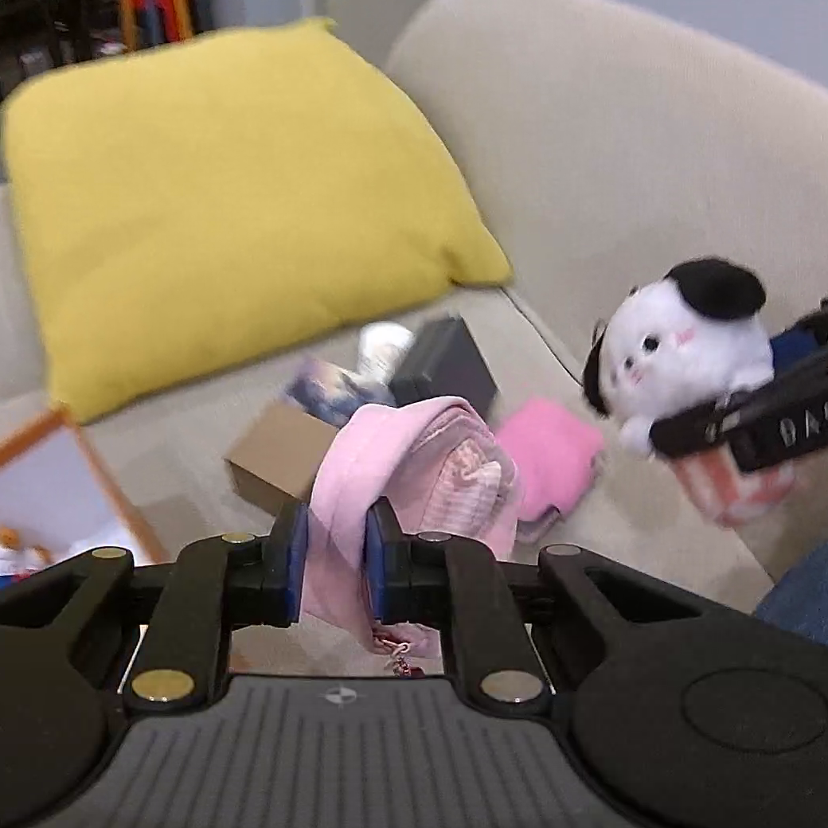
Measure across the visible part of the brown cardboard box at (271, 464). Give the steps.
True span ~ 6.8 cm
Edges: (251, 502), (302, 410)
Apparent span = sqrt((302 - 251)**2 + (502 - 410)**2) = 105 px
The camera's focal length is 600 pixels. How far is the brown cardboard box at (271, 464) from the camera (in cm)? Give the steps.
Depth = focal length * true span / apparent span = 600 * 6.8 / 105 = 38.9 cm
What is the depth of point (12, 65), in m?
2.525
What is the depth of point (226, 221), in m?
0.446
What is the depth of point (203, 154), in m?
0.461
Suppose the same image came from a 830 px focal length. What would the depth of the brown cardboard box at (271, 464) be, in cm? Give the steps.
Depth = focal length * true span / apparent span = 830 * 6.8 / 105 = 53.8 cm
